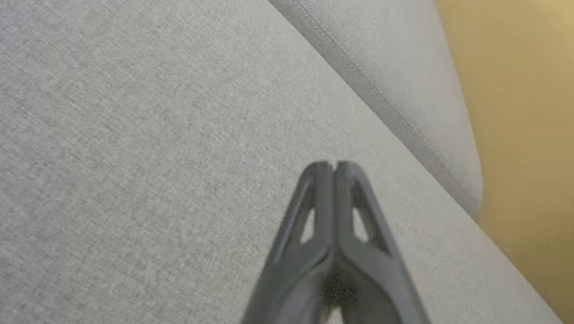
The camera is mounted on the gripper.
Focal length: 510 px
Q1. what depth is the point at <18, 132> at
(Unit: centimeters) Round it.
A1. 19 cm

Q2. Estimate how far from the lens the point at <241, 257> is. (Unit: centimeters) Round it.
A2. 24 cm

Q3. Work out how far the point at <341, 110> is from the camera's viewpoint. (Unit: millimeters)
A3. 413 mm

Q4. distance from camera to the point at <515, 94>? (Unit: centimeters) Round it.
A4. 100 cm

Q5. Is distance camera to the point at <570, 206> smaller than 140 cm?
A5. yes

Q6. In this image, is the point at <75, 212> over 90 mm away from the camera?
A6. yes

